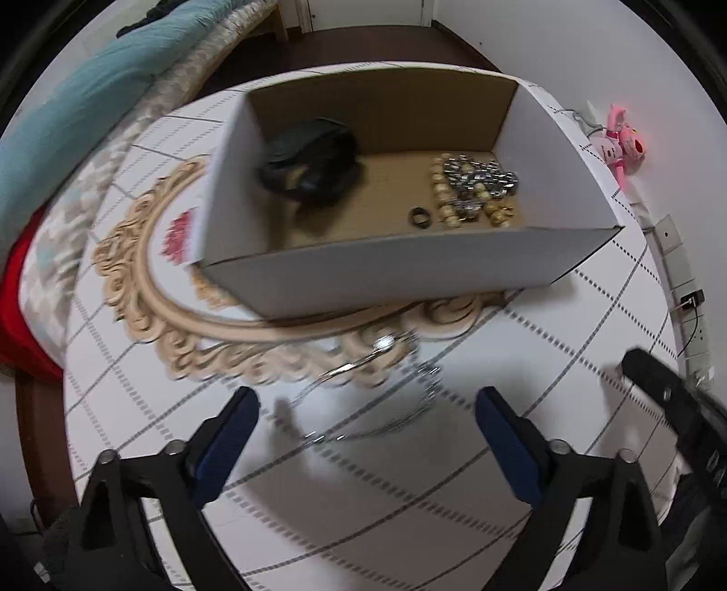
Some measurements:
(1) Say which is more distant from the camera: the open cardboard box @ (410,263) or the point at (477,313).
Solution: The point at (477,313).
